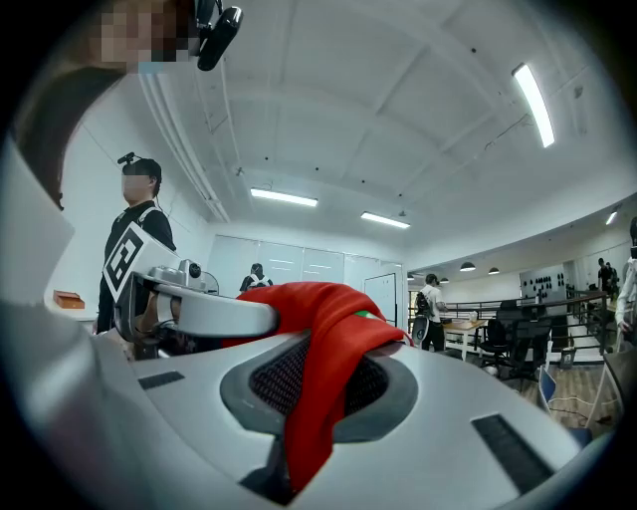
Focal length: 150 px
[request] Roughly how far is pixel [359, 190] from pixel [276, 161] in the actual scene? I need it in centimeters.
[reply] about 204 cm
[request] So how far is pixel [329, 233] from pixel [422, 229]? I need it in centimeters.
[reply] about 296 cm
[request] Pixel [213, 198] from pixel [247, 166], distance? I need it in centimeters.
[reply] about 109 cm
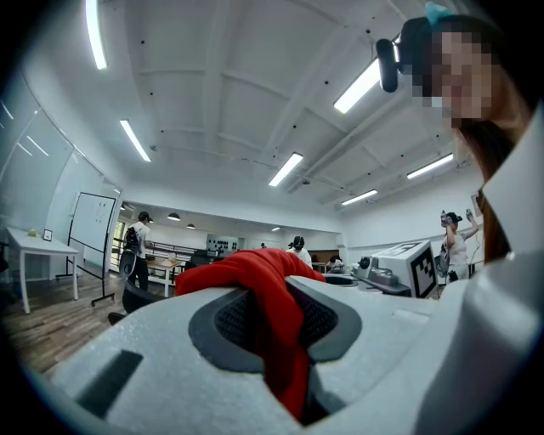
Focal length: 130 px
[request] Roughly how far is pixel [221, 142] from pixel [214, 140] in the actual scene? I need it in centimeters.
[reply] about 20 cm
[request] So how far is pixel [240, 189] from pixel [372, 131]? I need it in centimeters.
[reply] about 400 cm
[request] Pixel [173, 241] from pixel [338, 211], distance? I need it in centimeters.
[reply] about 875 cm
